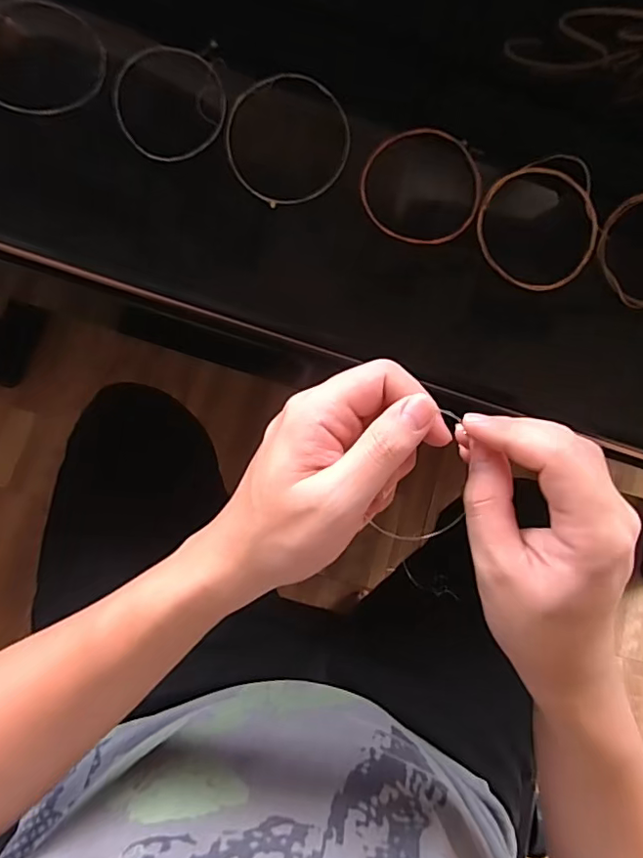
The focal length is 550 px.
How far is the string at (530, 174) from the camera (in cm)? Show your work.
Edge pixels: (539, 161), (538, 293)
Physical size ≈ 8.2 cm
Size in pixels = sqrt((539 - 538)^2 + (293 - 161)^2) = 132 px
Distance = focal length * physical size / size in pixels = 550 * 8.2 / 132 = 34.2 cm
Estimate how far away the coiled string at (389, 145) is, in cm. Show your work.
Edge pixels: (358, 187), (482, 187)
Physical size ≈ 7.7 cm
Size in pixels = 482 - 358 = 124 px
Distance = focal length * physical size / size in pixels = 550 * 7.7 / 124 = 34.2 cm
